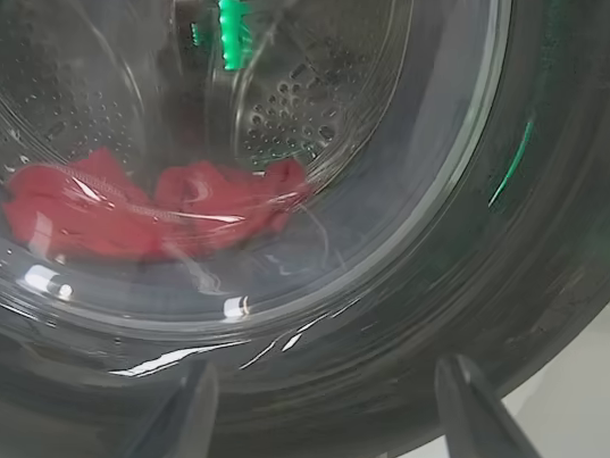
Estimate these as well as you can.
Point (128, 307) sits 32 centimetres from the camera.
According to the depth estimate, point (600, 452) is 79 centimetres from the camera.
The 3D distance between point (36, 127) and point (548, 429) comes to 80 centimetres.
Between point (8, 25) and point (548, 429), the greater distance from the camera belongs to point (548, 429).
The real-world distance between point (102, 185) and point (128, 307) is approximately 9 centimetres.
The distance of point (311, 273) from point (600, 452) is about 71 centimetres.
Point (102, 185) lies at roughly 36 centimetres from the camera.
